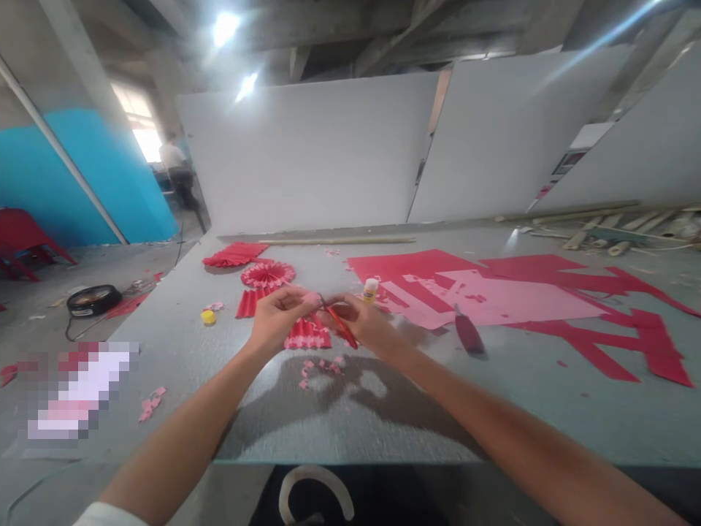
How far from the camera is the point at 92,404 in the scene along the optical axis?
0.28 meters

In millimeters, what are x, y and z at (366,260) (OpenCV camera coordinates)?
(42, -12, 767)

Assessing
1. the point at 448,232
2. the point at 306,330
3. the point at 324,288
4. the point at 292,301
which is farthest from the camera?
the point at 448,232

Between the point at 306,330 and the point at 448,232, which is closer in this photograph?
the point at 306,330

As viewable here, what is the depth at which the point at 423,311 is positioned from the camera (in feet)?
1.80

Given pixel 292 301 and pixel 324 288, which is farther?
pixel 324 288

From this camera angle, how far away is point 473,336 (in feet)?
1.60

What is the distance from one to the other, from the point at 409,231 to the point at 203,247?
82.1cm

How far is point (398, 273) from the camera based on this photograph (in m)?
0.70

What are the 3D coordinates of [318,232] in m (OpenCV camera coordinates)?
(-0.135, -0.173, 0.987)

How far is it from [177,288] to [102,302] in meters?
1.83

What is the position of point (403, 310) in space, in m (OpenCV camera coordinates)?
(0.103, 0.132, 0.545)

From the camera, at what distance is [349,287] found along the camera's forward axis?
1.998 ft

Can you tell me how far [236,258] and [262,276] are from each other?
0.17 meters

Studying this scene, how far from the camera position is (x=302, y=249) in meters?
0.80

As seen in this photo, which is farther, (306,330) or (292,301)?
(306,330)

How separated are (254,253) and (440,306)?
56.0 cm

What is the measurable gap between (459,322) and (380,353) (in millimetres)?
260

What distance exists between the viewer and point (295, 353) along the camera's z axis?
1.292 feet

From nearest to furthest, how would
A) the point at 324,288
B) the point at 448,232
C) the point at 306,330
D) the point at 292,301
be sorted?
1. the point at 292,301
2. the point at 306,330
3. the point at 324,288
4. the point at 448,232

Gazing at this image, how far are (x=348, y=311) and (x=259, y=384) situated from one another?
203mm

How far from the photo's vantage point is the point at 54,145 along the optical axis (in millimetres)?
1700

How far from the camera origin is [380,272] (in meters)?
0.69
